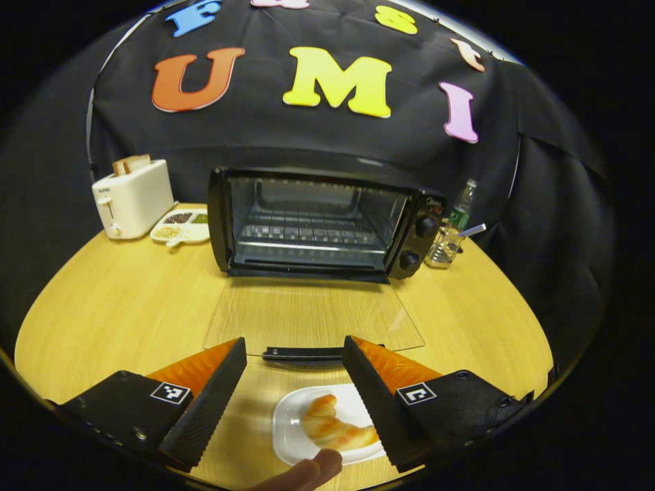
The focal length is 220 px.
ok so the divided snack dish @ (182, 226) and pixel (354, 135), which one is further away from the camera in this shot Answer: Pixel (354, 135), by depth.
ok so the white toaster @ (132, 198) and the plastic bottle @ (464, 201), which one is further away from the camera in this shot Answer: The plastic bottle, by depth.
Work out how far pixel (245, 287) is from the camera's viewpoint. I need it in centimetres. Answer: It's 30.1 cm away.
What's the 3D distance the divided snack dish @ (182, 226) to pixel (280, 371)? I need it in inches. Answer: That's roughly 14.7 in.
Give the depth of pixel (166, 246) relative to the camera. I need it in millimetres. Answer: About 340 mm from the camera.
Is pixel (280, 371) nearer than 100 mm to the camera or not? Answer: no
